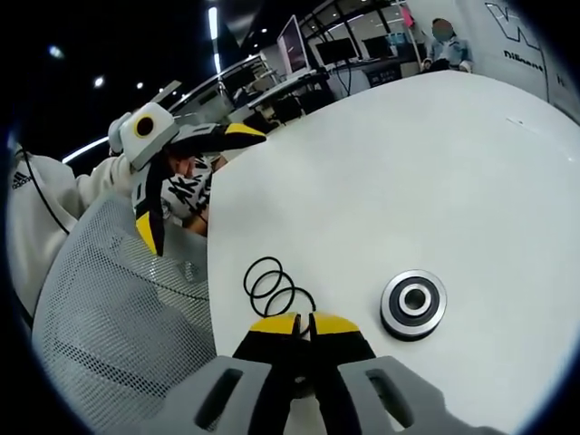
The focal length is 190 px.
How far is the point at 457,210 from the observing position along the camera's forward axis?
12.7 centimetres

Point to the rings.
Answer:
(276,285)

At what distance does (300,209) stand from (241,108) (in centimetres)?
372.3

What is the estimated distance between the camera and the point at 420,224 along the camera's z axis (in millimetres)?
138

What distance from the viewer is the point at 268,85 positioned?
10.898 feet

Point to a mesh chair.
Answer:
(118, 308)

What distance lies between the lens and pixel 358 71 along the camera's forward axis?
4.623 ft

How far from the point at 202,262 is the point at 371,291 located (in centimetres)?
21.9

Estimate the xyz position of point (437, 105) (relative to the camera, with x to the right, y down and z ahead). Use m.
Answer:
(0.288, -0.242, 0.264)

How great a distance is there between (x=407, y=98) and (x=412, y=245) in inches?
16.49

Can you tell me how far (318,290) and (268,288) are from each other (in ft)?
0.155

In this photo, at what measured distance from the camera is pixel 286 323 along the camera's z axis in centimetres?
8.8

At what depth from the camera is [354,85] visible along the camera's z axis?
161.6cm

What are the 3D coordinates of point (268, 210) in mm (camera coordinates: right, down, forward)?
(-38, -15, 244)

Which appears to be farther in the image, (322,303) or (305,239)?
(305,239)

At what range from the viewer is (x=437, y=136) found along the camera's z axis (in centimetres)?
20.1

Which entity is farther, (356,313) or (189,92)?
(189,92)

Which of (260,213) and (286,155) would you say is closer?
(260,213)

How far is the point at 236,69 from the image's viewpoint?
11.359 feet
